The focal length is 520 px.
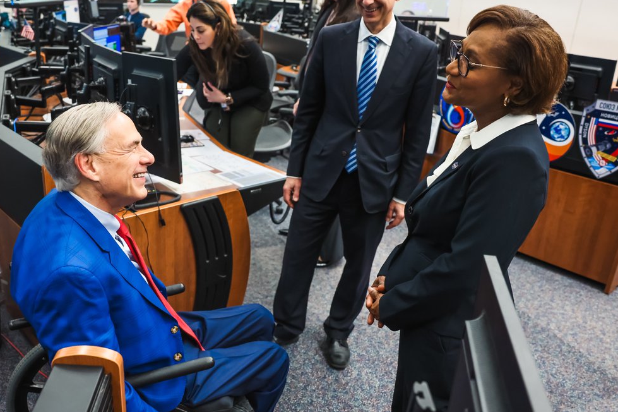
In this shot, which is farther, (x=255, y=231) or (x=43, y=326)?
(x=255, y=231)

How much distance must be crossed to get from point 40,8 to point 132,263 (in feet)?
13.1

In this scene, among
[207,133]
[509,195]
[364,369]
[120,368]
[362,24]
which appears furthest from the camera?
[207,133]

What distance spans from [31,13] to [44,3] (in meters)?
2.07

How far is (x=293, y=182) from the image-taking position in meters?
2.17

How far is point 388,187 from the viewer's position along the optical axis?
2.03m

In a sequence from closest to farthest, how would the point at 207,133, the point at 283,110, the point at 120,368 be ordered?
the point at 120,368 < the point at 207,133 < the point at 283,110

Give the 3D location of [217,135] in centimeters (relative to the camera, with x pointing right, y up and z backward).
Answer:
(-55, 42, -308)

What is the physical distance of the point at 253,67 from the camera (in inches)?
111

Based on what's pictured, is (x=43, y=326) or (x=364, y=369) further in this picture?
(x=364, y=369)

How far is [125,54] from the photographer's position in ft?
6.46

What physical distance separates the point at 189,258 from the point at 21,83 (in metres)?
1.81

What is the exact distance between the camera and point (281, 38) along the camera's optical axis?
529cm

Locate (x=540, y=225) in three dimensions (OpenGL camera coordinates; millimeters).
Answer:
(1435, -122, -3310)

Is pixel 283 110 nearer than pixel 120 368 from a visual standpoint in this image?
No

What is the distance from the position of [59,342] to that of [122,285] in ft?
0.58

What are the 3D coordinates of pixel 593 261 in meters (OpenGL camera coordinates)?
(1.67, -0.33, -3.16)

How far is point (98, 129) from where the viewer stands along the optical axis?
1258 millimetres

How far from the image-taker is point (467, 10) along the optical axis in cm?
767

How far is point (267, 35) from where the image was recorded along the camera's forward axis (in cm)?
542

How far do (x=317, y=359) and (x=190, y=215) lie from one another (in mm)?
894

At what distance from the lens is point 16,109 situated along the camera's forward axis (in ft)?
8.62

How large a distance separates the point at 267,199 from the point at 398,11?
390 cm
